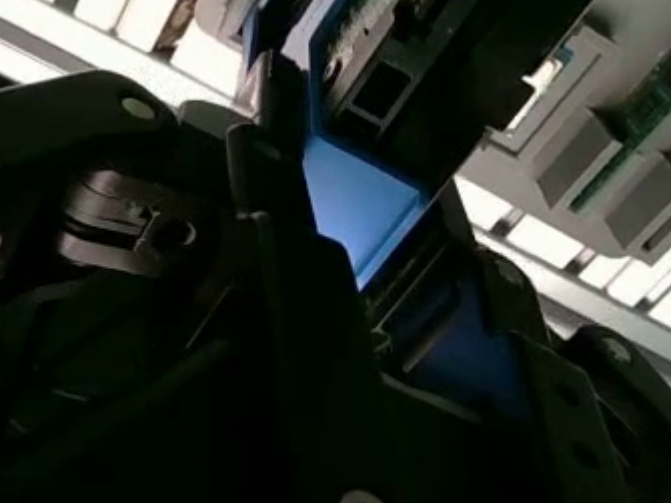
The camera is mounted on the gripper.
Report the point-to-point distance between pixel (x=639, y=13) and pixel (x=73, y=49). (Unit: centimetres) Just the number.
=> 20.9
Camera-to-pixel (x=113, y=41) range? (Unit: centimetres) Just the number.
=> 29.1
I need to know which of pixel (x=373, y=469) and pixel (x=93, y=259) is farther from the camera.
=> pixel (x=93, y=259)
What is the Euclidean distance between pixel (x=113, y=41) and pixel (x=45, y=47)? (Unit: centimetres) Just the number.
=> 2.8
What distance is pixel (x=45, y=47) from the camera at? (Unit: centimetres) Just the number.
=> 29.3
What distance separates pixel (x=639, y=13) from the camera? (Unit: centimetres) Just the number.
=> 28.5
